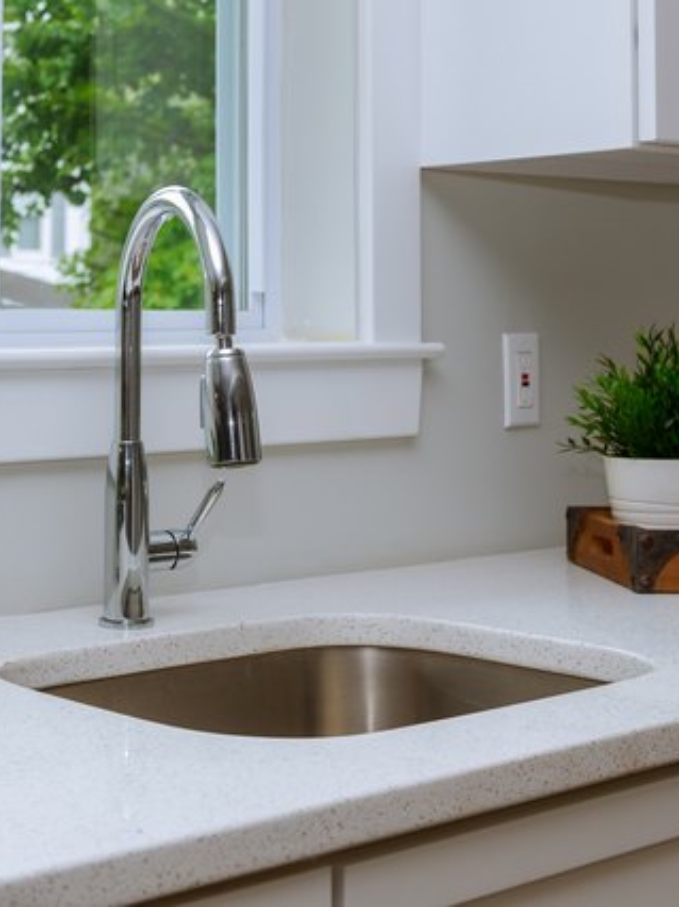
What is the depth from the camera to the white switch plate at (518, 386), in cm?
202.0
